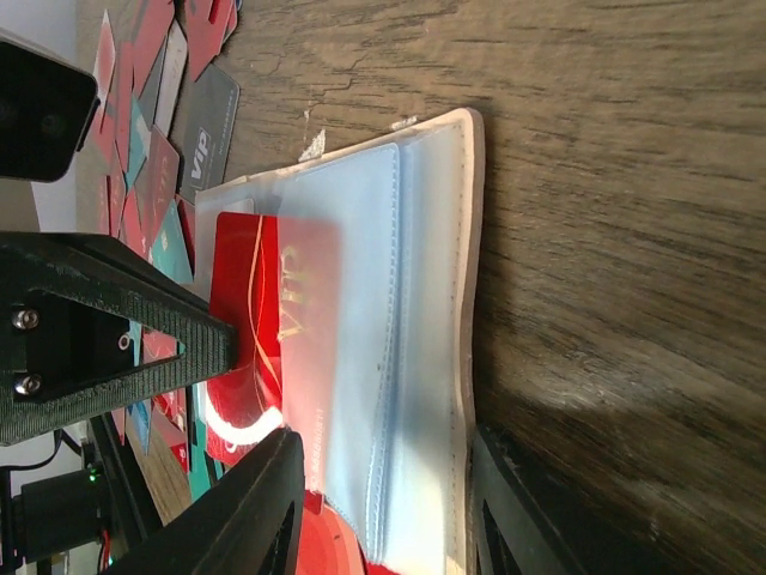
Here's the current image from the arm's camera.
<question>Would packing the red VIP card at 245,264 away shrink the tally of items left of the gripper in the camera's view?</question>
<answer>yes</answer>
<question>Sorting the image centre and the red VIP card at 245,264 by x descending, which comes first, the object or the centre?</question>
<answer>the centre</answer>
